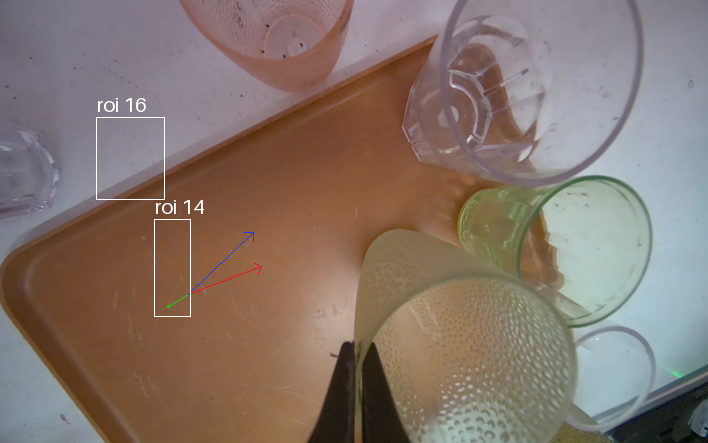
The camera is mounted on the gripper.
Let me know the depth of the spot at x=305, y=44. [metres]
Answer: ~0.171m.
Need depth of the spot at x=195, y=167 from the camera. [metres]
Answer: ~0.175m.
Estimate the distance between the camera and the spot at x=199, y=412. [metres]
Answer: ~0.207m.
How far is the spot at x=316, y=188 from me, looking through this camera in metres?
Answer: ~0.184m.
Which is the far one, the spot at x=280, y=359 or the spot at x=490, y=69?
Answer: The spot at x=280, y=359.
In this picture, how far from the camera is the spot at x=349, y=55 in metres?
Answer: ~0.174m.
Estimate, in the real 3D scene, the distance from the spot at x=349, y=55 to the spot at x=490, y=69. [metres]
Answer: ~0.094m.
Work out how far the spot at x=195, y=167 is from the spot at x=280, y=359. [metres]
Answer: ~0.155m.
